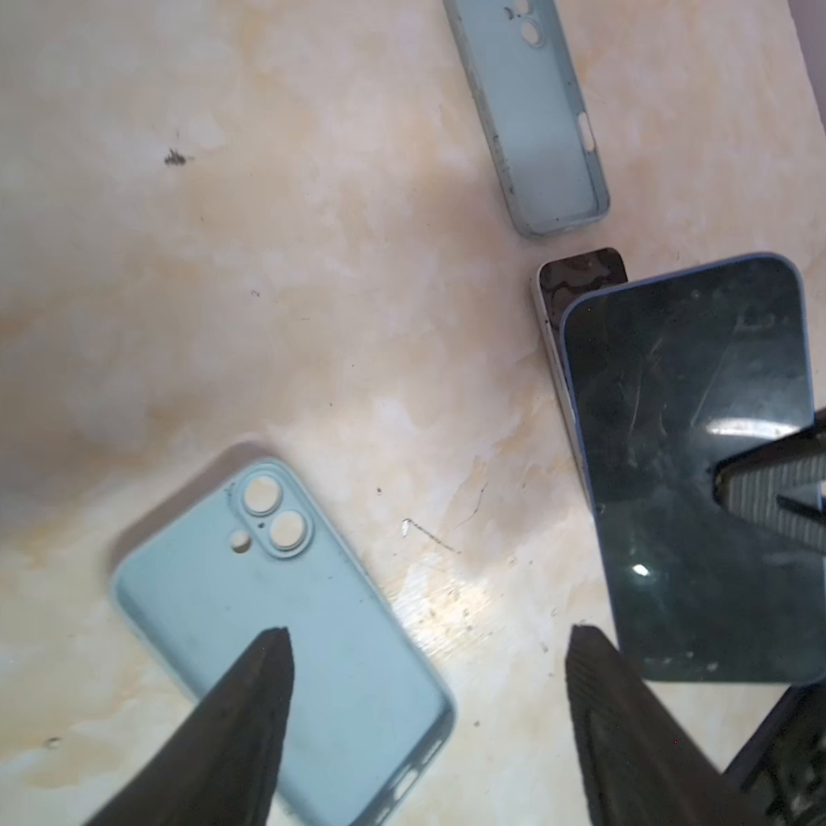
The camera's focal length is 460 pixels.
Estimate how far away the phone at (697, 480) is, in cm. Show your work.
True size ≈ 14.5 cm
Edge pixels: (677, 273), (717, 681)
Apparent size = sqrt((717 - 677)^2 + (681 - 273)^2) = 410 px
Depth = focal length * true size / apparent size = 460 * 14.5 / 410 = 16.3 cm
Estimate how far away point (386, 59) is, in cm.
24.2
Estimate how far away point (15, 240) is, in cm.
16.7
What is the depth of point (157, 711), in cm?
17.3
